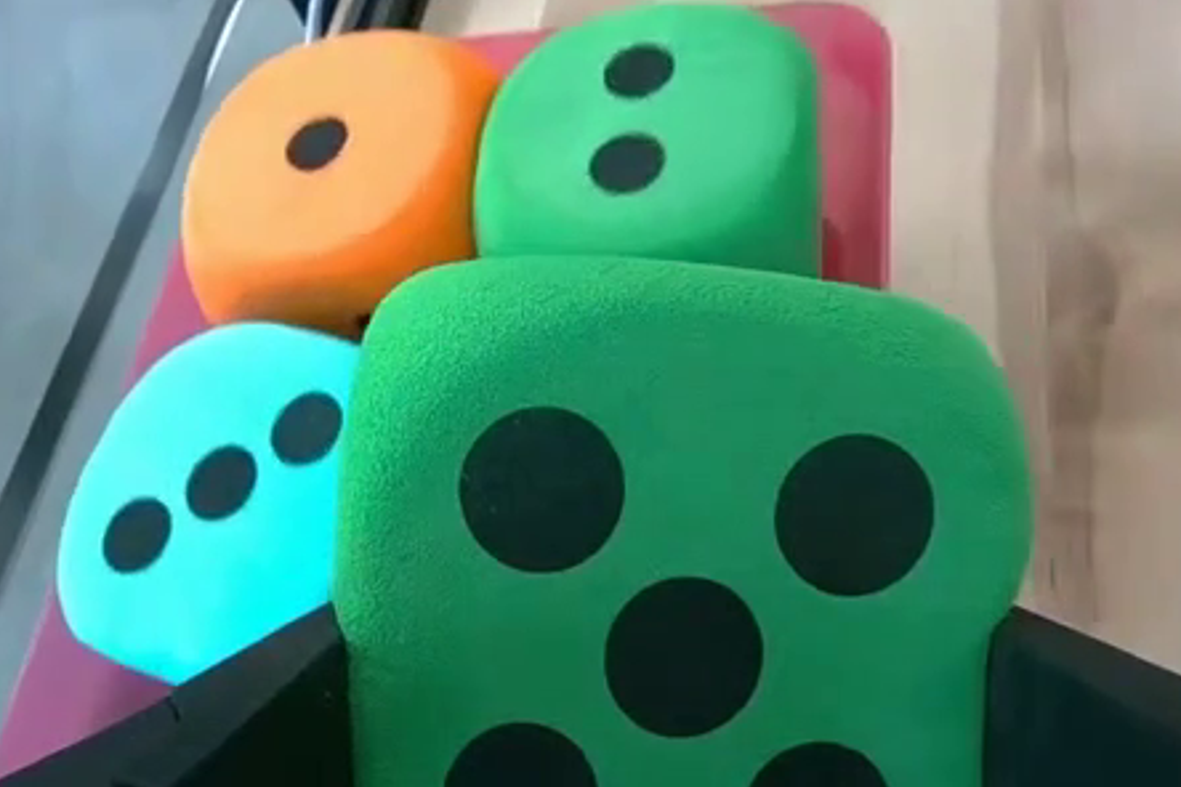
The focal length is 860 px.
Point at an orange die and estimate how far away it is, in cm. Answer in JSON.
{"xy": [323, 182], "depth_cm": 20.7}
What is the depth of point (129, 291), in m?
1.58
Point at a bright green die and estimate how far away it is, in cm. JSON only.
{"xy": [682, 610], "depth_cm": 8.8}
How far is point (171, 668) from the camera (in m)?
0.17
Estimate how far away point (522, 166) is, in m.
0.19
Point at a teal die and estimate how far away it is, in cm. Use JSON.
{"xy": [211, 503], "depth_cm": 17.7}
